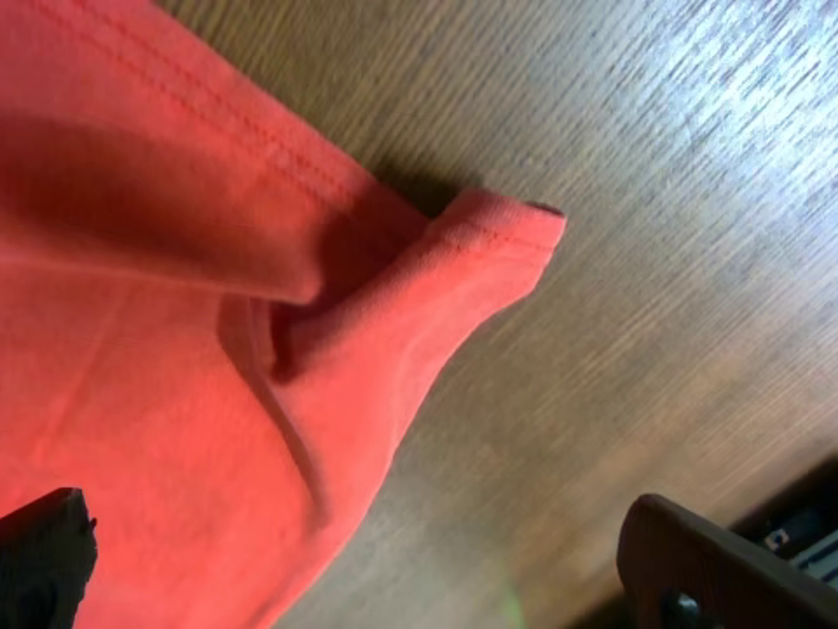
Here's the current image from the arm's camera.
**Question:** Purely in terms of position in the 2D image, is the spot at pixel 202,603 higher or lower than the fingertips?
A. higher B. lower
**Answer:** B.

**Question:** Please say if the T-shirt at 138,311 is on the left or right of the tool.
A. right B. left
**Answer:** B.

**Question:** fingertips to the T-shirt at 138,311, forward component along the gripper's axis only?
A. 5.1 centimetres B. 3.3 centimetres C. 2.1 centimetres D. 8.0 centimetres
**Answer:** D.

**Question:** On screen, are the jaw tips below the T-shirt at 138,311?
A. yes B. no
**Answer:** A.

